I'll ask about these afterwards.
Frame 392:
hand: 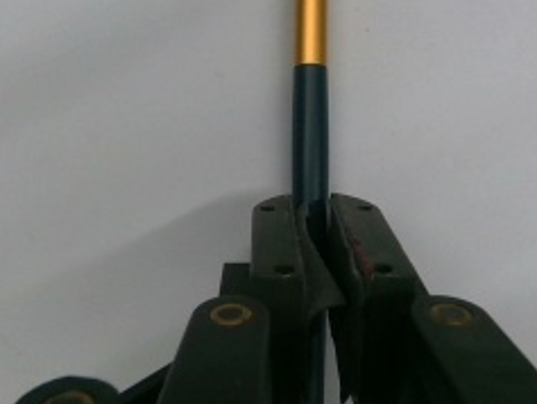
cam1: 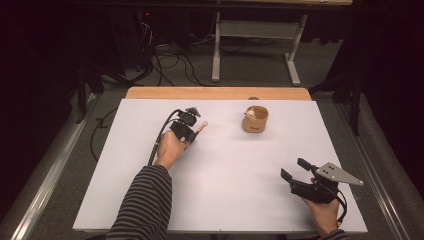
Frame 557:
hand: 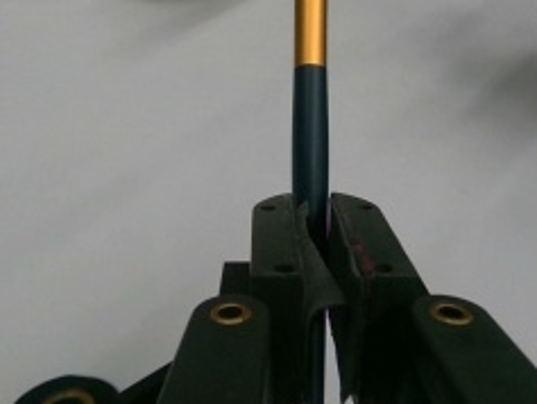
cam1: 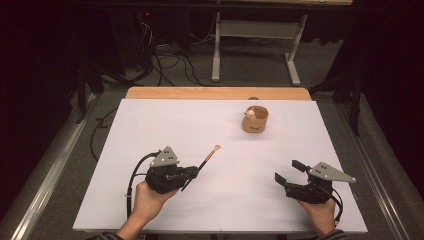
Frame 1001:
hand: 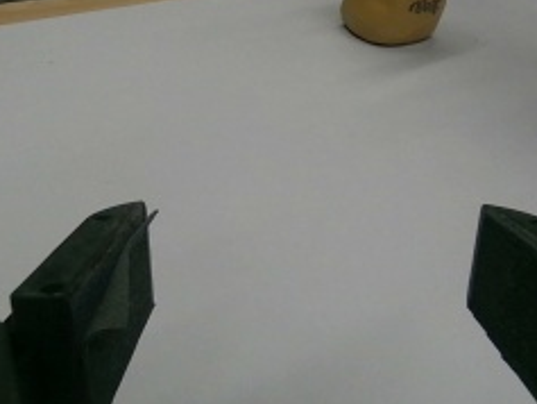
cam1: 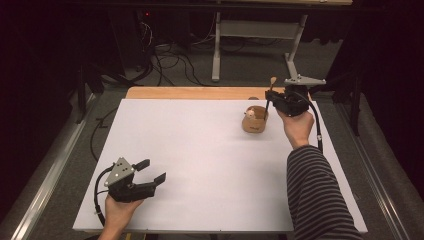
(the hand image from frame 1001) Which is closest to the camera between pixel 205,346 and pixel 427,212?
pixel 205,346
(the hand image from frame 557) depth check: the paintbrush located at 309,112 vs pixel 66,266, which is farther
pixel 66,266
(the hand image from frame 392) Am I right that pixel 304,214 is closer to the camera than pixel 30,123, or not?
yes
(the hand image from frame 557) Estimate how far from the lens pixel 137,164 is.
24.4 centimeters
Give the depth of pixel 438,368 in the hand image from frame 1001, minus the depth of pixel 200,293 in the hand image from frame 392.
7.5 centimeters
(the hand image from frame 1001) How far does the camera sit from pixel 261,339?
18.8 centimeters
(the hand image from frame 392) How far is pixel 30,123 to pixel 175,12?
4.3 centimeters
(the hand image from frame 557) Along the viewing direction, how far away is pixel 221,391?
5.7 centimeters
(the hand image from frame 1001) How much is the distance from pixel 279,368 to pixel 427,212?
12.4 centimeters
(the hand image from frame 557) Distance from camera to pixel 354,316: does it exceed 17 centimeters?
no
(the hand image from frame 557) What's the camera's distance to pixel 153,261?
21.3 centimeters
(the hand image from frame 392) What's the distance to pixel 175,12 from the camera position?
11.8 centimeters
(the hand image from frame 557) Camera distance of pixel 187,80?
28.9 centimeters
